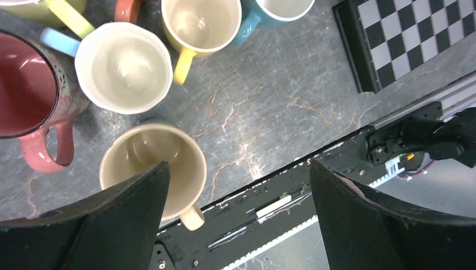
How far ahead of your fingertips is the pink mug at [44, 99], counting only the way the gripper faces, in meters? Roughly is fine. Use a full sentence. Along where the gripper points, the separation between its tips and the pink mug at [44, 99] is 0.14 m.
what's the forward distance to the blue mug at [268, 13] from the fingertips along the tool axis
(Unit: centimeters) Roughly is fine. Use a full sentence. Counting only the direction the gripper points, the blue mug at [268, 13] is ahead of the jaw tips by 19 cm.
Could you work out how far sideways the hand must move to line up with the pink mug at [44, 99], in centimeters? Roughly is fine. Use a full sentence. The sideways correction needed to align the end effector with the pink mug at [44, 99] is 24 cm left.
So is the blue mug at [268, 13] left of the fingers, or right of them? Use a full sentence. In this image, the blue mug at [268, 13] sits on the gripper's right.
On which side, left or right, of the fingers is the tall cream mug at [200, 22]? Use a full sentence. From the hand's current position, the tall cream mug at [200, 22] is to the left.
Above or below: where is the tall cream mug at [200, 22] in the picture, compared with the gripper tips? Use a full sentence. The tall cream mug at [200, 22] appears above the gripper tips in the picture.
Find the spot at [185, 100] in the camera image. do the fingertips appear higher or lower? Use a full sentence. In the camera image, the fingertips appear lower than the spot at [185, 100].
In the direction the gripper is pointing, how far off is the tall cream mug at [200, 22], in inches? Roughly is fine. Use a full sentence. The forward distance from the fingertips along the tool axis to the tall cream mug at [200, 22] is 10 in.
